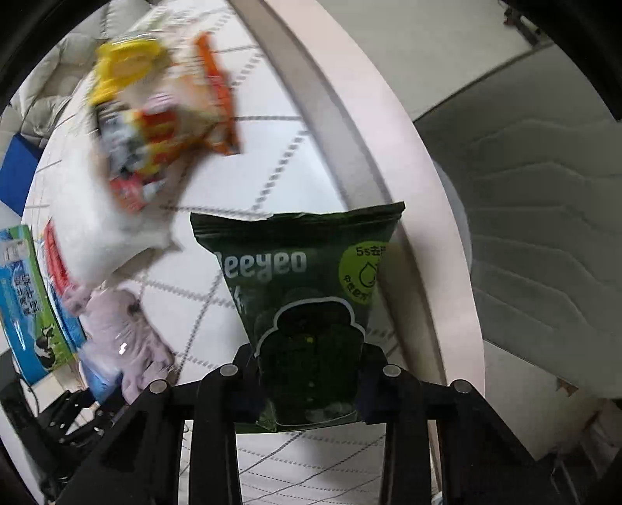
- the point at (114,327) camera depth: 13.8 cm.
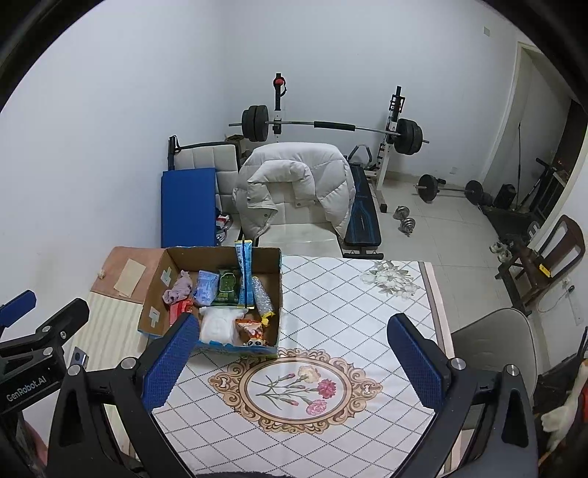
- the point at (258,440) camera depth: 36.4 cm.
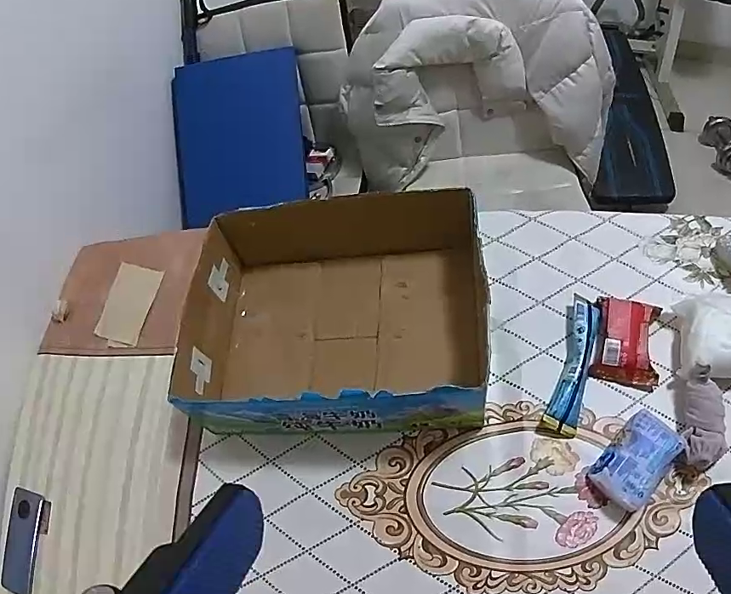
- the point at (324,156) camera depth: 125.7 cm.
